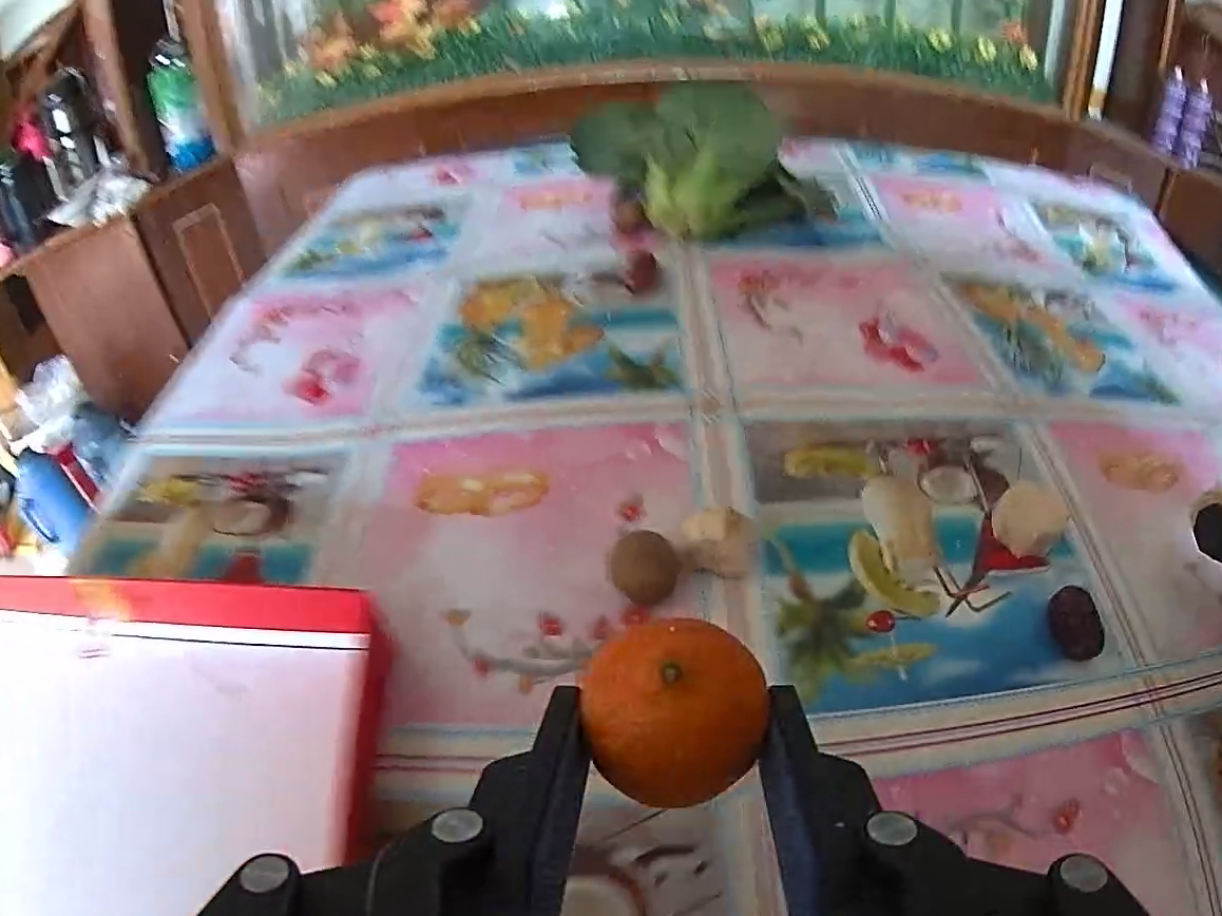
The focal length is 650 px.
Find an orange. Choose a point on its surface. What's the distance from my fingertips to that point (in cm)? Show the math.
Where the fingertips would meet: pixel (668, 713), depth: about 13.1 cm
Orange: pixel (673, 693), depth: about 9.9 cm
Forward = object depth - fingertip depth = 9.9 - 13.1 = -3.2 cm
Right of the fingertips: about 0.1 cm
Down from the fingertips: about -1.1 cm
Straight-line distance = sqrt(forward^2 + right^2 + down^2) = sqrt((-3.2)^2 + 0.1^2 + (-1.1)^2) = 3.4 cm
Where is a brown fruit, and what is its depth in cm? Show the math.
Position in the image: (644, 565)
Opposite edges: (617, 542), (672, 591)
Span in the image = sqrt((672 - 617)^2 + (591 - 542)^2) = 74 px
Physical span: about 2.3 cm
Depth = focal length * physical span / span in the image = 650 * 2.3 / 74 = 20.2 cm
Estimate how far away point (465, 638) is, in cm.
19.9
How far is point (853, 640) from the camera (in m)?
0.197
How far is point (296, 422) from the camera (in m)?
0.269
